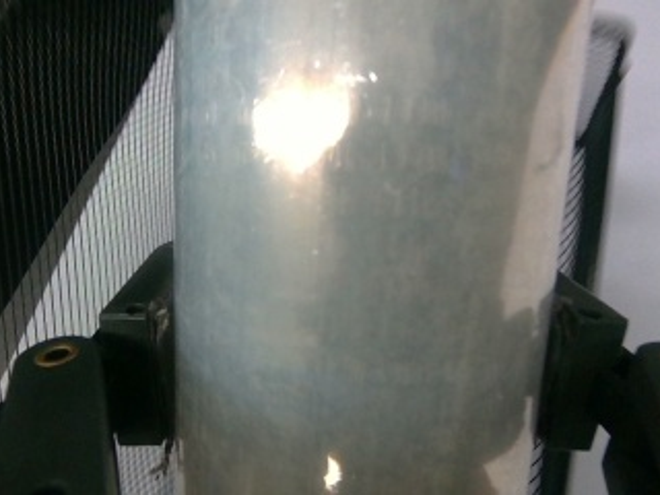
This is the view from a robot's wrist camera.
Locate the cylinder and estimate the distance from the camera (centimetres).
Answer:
<361, 256>, 5.8 cm
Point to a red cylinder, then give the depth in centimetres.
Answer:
I can't tell, because I don't see any red cylinder.
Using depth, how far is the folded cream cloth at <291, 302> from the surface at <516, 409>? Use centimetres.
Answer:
This photo doesn't show any folded cream cloth.
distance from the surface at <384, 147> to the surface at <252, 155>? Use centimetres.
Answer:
Just about 1.7 cm.
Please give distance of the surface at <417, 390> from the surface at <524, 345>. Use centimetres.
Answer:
Roughly 1.9 cm.
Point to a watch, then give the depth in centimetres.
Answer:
The camera can't see the watch from here.
